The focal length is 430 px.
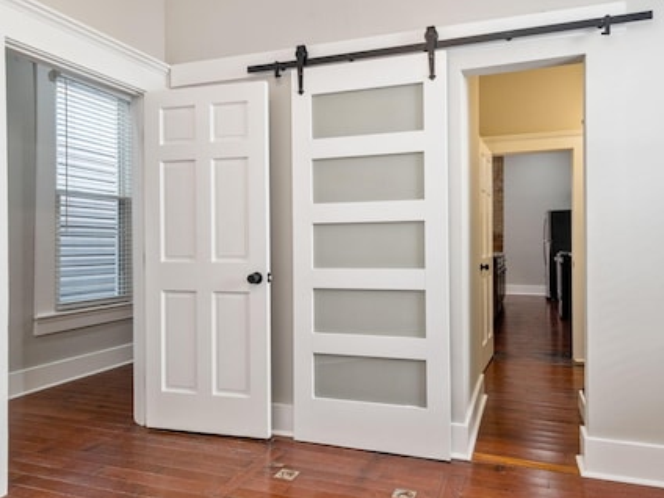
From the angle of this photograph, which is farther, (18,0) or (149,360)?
(149,360)

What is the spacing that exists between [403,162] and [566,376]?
2.57m

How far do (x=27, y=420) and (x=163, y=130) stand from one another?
2171 millimetres

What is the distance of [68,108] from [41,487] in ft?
10.7

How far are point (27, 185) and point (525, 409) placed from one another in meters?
4.35

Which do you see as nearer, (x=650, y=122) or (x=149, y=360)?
(x=650, y=122)

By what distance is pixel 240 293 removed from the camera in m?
2.71

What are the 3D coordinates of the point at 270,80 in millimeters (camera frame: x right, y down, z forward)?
(-364, -1047, 2806)

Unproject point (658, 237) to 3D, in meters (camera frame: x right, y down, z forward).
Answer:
(1.58, -0.06, 1.90)

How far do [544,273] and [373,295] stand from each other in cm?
776

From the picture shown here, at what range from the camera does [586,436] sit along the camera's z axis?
80.1 inches

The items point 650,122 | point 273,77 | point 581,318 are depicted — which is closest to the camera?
point 650,122

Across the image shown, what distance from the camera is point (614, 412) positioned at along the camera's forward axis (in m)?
1.97

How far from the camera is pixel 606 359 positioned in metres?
1.99

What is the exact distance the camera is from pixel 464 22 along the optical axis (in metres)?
2.29

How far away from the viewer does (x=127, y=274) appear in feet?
15.9

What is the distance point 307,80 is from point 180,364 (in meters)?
1.92

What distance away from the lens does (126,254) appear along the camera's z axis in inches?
190

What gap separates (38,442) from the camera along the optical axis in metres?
2.82

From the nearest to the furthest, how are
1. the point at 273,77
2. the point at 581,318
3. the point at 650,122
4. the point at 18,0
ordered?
the point at 650,122, the point at 18,0, the point at 273,77, the point at 581,318

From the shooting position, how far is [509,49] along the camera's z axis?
2.19 metres

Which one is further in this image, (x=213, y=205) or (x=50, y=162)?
(x=50, y=162)

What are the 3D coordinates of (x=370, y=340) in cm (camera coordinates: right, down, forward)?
(23, 53, 245)
